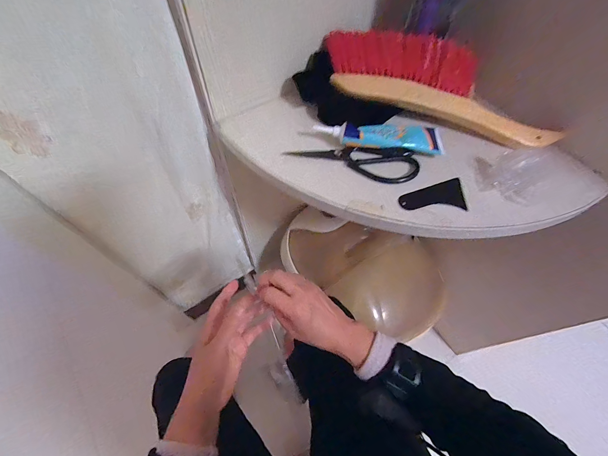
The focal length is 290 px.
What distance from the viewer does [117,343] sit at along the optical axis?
798mm

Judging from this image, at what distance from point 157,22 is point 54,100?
0.147m

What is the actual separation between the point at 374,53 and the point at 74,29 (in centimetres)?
37.1

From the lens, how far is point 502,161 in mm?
401

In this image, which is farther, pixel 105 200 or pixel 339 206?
pixel 105 200

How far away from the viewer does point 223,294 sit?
0.398m

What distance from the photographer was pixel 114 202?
18.51 inches

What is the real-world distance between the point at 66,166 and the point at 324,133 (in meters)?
0.355

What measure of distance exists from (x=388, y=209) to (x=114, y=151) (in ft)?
1.290

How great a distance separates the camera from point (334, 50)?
430 mm

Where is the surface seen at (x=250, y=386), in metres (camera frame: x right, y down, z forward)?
(-0.107, 0.322, 0.579)

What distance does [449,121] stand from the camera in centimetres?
43.5

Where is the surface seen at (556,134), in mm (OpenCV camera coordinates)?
(363, -133, 410)

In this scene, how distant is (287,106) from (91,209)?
35.3 cm

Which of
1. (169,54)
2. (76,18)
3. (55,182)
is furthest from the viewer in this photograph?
(55,182)

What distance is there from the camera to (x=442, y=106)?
42.6 cm

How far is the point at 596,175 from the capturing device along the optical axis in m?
0.421

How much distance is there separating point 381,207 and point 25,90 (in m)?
0.424

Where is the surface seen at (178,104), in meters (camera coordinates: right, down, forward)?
(-0.178, -0.175, 0.409)

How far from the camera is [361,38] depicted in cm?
43.0

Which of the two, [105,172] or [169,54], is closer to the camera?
[169,54]

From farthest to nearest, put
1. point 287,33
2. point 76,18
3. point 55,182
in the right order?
point 287,33 → point 55,182 → point 76,18

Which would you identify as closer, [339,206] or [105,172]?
[339,206]
